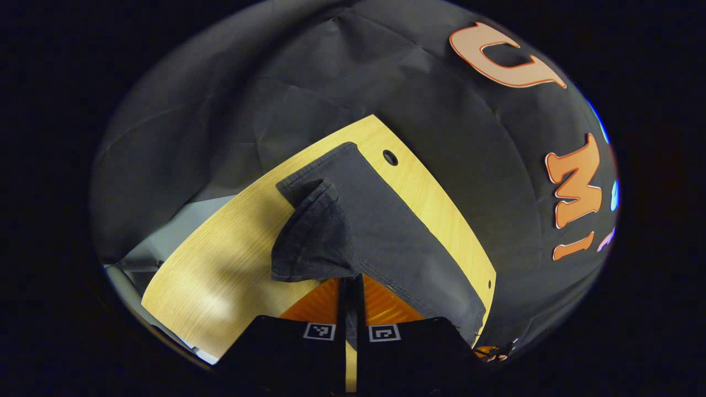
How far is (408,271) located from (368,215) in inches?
6.52

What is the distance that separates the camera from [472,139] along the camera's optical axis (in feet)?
1.468

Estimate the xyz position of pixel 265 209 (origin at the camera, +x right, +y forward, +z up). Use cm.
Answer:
(-12.7, 23.5, -1.2)

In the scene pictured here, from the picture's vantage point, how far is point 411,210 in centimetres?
44.8

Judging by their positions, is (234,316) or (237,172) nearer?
(234,316)

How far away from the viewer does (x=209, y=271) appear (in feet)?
0.488

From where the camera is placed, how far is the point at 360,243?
30.7 cm

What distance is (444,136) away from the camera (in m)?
0.512

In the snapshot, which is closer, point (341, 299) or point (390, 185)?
point (341, 299)

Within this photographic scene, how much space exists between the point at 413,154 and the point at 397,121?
16.4 centimetres

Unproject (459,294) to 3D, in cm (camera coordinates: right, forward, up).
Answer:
(35.7, 43.2, -34.7)

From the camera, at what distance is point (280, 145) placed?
0.680 m

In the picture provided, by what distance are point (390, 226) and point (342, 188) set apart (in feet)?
0.459

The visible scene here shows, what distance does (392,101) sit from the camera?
517 millimetres

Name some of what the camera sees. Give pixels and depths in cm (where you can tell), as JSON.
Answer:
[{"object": "table", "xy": [220, 264], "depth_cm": 16.3}, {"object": "jeans", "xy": [397, 242], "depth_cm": 36.1}, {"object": "dark cuff", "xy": [314, 237]}]

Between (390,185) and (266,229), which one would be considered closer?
(266,229)

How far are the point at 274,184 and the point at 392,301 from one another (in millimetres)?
249

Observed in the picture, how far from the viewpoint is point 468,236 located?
64.9 cm
